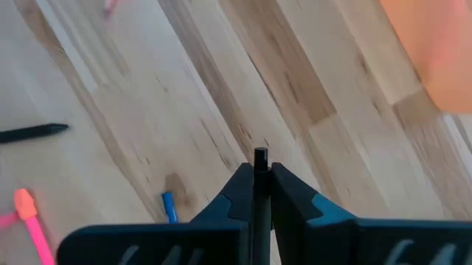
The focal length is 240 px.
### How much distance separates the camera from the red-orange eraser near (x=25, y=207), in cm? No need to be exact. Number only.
20

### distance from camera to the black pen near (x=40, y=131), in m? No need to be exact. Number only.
0.19

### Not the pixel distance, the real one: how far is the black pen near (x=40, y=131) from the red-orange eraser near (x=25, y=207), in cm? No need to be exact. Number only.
6

